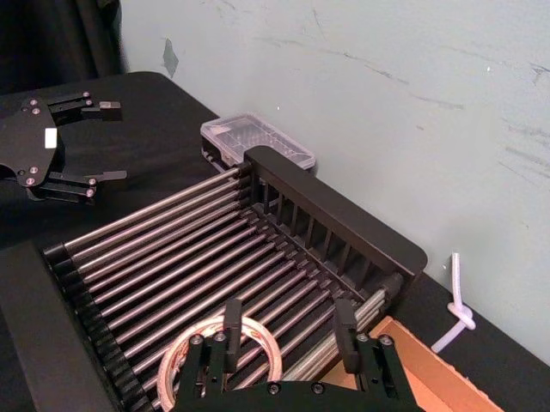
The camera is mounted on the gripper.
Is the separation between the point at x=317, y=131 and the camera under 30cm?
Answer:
No.
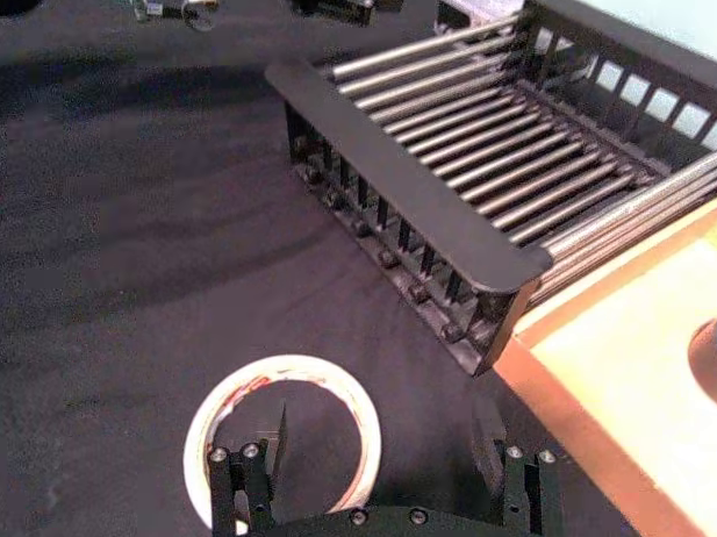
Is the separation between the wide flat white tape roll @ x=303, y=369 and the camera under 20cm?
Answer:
No.
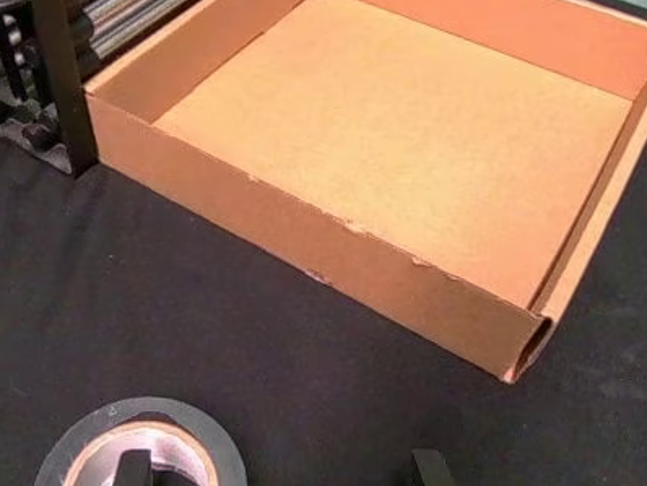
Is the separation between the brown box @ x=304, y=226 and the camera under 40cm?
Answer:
Yes.
